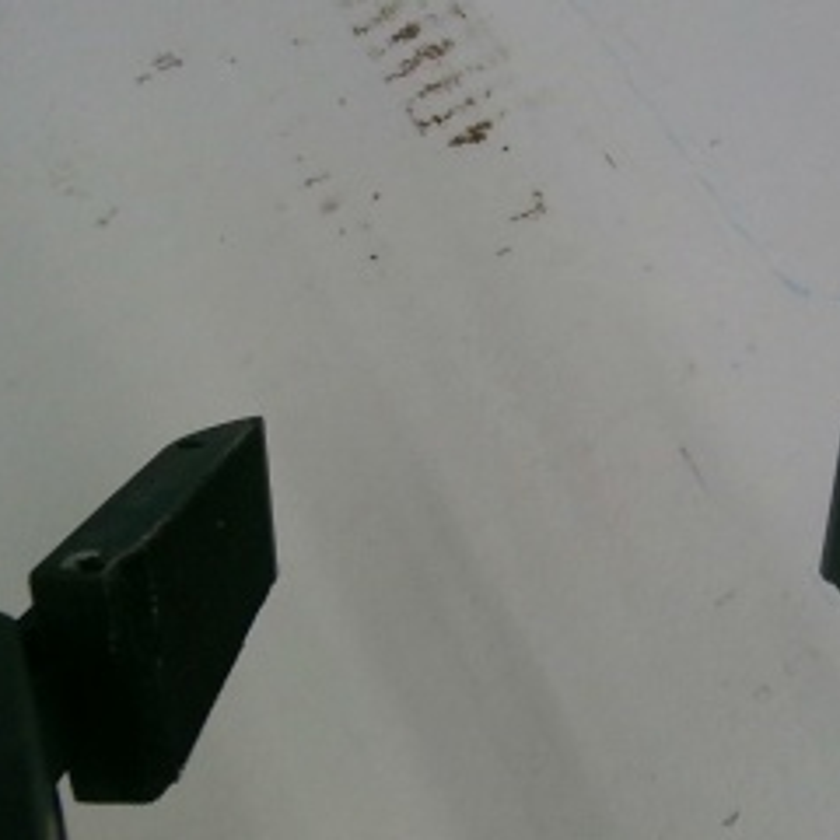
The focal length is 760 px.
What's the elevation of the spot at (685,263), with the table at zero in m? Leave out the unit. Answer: 0.000
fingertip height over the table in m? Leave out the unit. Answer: 0.111
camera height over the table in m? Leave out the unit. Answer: 0.220
